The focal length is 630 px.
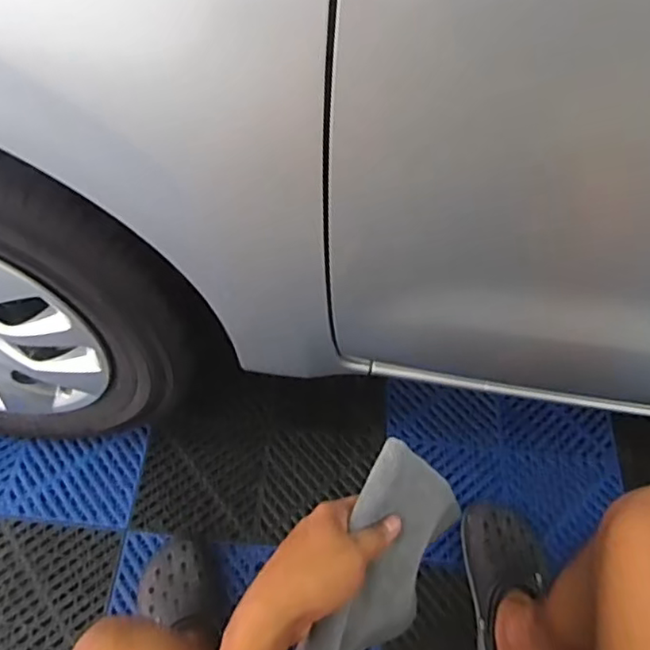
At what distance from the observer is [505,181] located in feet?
2.63

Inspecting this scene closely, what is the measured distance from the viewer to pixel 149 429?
1.06m

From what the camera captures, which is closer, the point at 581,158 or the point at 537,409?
the point at 581,158

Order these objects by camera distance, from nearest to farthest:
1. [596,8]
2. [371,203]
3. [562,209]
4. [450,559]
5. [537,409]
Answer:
1. [596,8]
2. [562,209]
3. [371,203]
4. [450,559]
5. [537,409]

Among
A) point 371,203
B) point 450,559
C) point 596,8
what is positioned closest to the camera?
point 596,8

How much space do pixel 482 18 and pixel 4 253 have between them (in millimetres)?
599

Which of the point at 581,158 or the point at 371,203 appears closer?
the point at 581,158

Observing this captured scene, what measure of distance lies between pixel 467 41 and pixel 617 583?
0.61m

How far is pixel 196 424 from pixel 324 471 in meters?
0.24

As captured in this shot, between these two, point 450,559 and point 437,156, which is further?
point 450,559

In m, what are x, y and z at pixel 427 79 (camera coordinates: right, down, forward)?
(0.130, -0.312, 0.806)

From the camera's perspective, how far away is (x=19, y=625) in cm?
88.1

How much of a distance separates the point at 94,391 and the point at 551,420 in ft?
2.56

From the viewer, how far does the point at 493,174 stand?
80.9 cm

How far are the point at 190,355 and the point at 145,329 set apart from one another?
9.5 cm

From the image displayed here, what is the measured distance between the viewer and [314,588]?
42.6 centimetres

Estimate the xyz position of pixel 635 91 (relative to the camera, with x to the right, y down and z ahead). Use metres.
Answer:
(0.328, -0.247, 0.680)

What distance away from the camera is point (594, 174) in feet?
2.42

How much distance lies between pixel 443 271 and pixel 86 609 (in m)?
0.71

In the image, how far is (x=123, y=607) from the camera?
90.7 cm

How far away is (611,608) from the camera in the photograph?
20.51 inches

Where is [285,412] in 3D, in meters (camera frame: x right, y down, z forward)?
(-0.071, 0.155, 1.108)

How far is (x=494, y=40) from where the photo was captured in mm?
756
